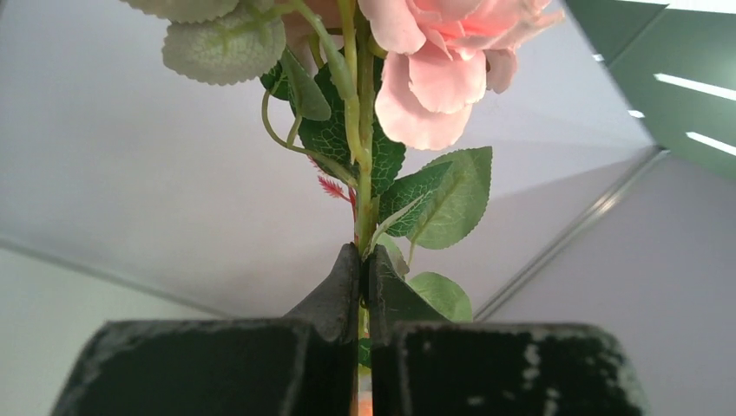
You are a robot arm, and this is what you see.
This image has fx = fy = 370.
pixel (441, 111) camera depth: 88mm
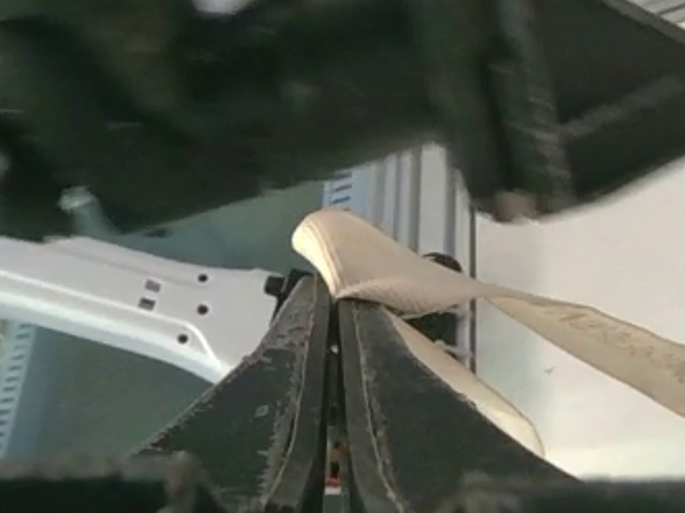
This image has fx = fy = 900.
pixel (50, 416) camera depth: 736mm
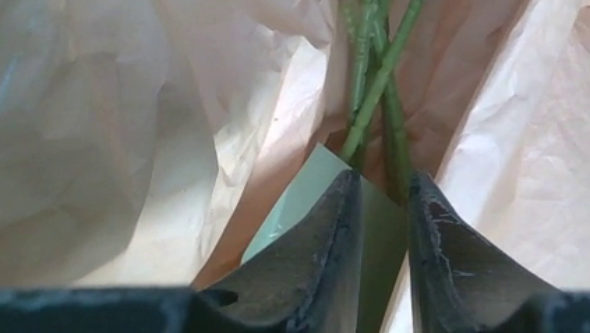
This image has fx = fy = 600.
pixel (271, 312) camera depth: 70mm
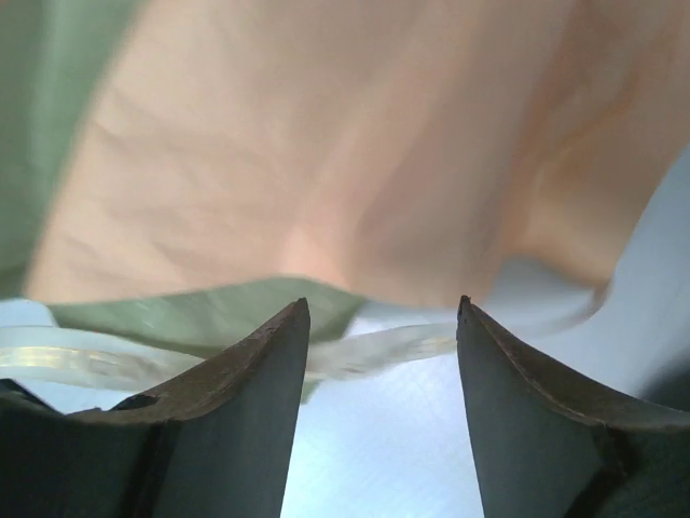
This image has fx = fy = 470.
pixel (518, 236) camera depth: 185mm
